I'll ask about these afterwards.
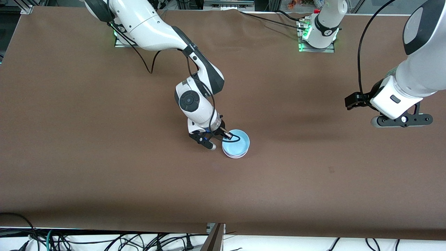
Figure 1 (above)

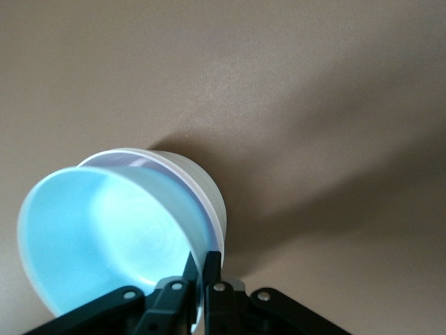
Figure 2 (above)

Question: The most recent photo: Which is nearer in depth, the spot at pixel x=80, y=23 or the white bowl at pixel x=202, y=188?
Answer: The white bowl at pixel x=202, y=188.

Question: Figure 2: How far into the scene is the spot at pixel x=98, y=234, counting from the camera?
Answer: About 0.196 metres.

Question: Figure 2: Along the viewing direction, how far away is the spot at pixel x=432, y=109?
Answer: About 0.155 metres.

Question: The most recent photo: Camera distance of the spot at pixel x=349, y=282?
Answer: About 0.195 metres.

